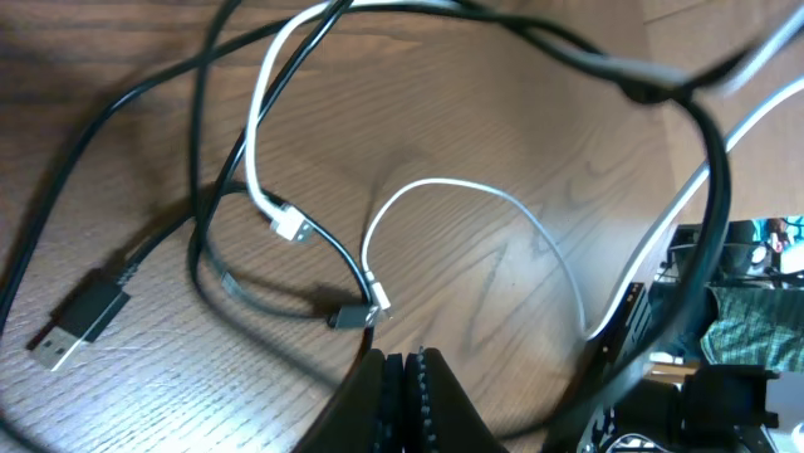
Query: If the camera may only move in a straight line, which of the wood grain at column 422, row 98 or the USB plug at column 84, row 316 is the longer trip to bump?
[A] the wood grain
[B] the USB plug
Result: [A]
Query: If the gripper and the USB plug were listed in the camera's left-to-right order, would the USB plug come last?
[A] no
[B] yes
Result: [A]
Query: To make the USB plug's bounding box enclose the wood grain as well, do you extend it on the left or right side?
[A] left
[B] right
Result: [B]
